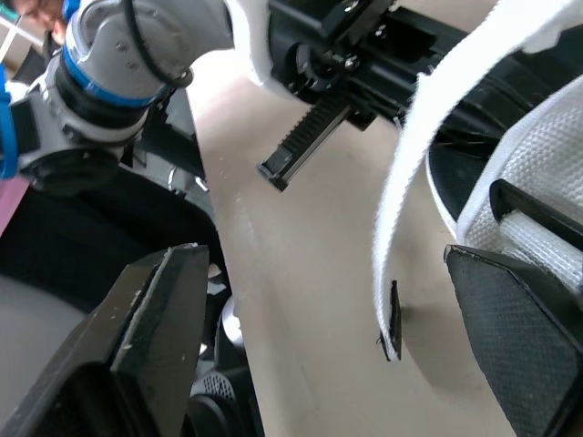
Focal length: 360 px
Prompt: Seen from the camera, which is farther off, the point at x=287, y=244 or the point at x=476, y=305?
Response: point at x=287, y=244

